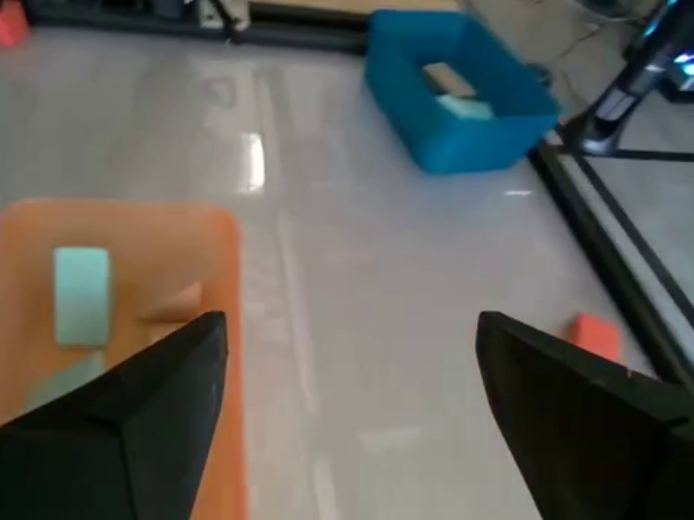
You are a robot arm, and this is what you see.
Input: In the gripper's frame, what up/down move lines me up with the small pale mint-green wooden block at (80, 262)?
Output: down: 4.0 cm
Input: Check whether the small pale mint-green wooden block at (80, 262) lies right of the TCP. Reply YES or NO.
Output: NO
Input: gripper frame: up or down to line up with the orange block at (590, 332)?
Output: down
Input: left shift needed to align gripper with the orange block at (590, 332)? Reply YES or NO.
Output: NO
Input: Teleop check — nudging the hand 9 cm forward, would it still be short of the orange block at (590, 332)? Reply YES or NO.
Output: YES
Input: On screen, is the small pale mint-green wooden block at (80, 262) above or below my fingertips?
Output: above
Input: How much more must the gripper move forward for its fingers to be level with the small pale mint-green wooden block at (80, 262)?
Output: 15.8 cm
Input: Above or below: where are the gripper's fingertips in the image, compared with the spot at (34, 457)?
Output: above
